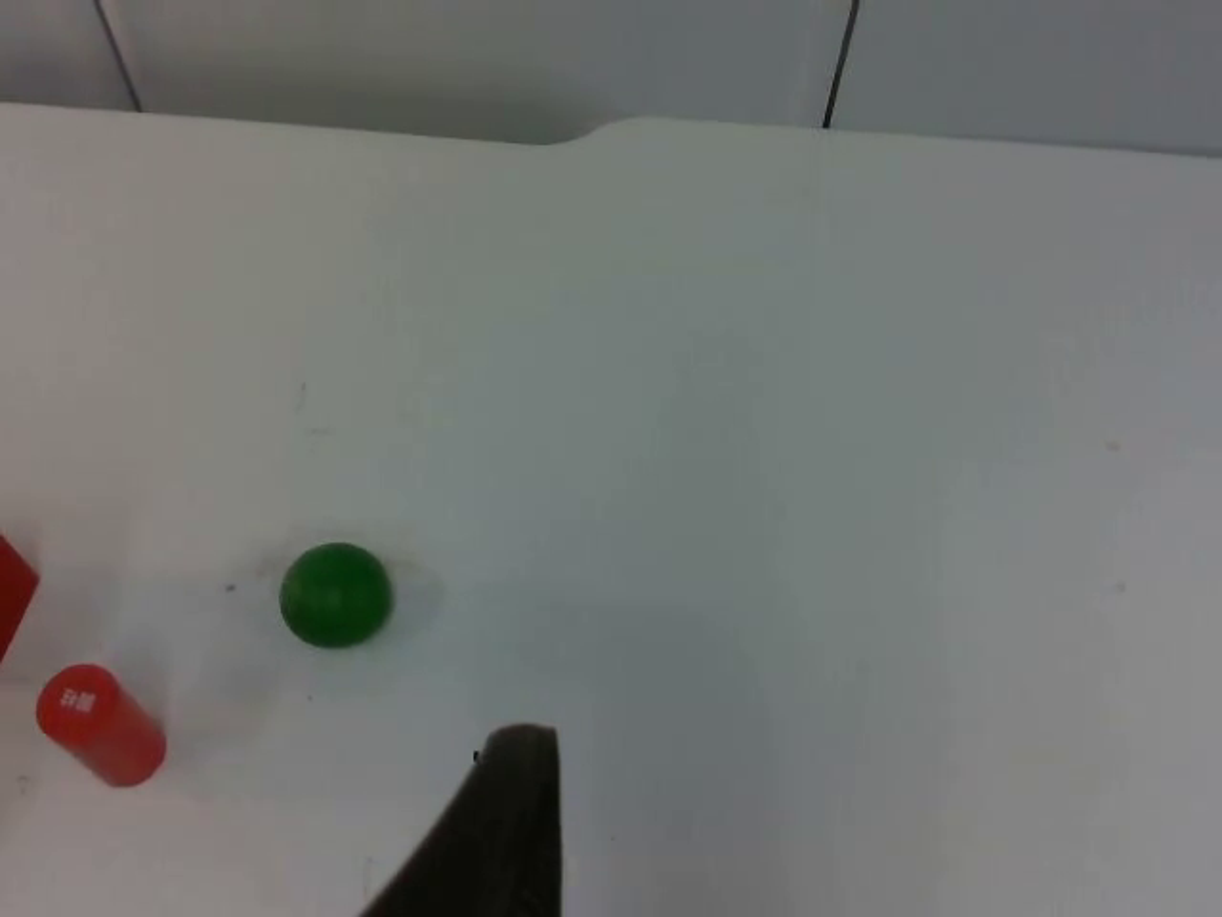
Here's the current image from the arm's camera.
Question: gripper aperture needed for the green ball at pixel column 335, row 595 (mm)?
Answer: Probably around 45 millimeters.

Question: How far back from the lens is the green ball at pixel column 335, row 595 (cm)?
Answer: The camera is 46.3 centimeters from the green ball at pixel column 335, row 595.

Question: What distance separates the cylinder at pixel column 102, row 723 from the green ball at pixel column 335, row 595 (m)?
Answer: Estimated: 0.095 meters.

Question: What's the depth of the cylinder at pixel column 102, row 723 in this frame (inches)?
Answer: Approximately 16.2 inches.

